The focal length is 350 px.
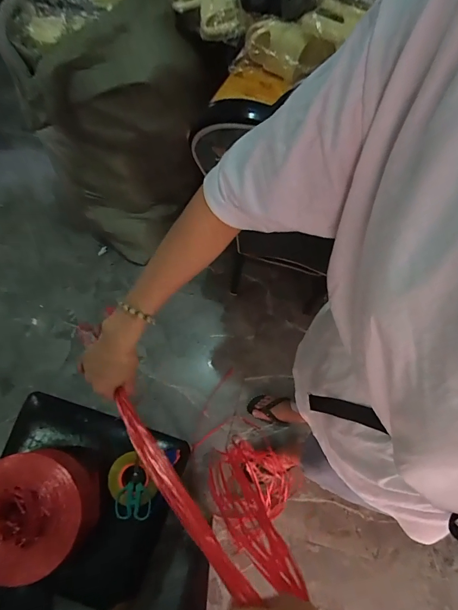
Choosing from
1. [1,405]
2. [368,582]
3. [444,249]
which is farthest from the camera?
[1,405]

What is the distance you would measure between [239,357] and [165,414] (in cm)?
34.5

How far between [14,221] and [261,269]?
3.471 ft

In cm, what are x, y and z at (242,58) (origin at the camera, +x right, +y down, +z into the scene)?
(3.6, -59.9, 95.2)

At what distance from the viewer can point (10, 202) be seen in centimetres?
172.0

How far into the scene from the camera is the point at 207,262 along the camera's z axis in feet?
1.430

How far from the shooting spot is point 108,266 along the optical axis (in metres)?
1.521

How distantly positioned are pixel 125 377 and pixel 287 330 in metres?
0.987

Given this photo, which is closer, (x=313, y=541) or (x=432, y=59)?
(x=432, y=59)

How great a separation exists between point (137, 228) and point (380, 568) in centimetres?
151.0

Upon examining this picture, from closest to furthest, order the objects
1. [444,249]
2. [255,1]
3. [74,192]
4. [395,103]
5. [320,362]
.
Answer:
1. [444,249]
2. [395,103]
3. [320,362]
4. [255,1]
5. [74,192]

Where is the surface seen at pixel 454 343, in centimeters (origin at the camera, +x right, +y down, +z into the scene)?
(13.6, 2.6, 20.9)

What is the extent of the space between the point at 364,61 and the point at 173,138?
3.400 feet

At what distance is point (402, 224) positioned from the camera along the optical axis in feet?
0.793

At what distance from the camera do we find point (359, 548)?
1.098 metres

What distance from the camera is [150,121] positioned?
3.648 ft

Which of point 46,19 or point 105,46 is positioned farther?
point 46,19

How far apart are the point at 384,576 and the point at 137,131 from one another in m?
1.632

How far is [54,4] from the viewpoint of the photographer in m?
1.110

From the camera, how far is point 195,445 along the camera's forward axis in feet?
4.040

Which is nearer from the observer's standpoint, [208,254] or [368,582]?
[208,254]

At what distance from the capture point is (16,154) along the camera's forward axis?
165.9 centimetres

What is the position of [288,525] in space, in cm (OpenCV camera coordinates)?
(20.6, 76.9, 113.5)
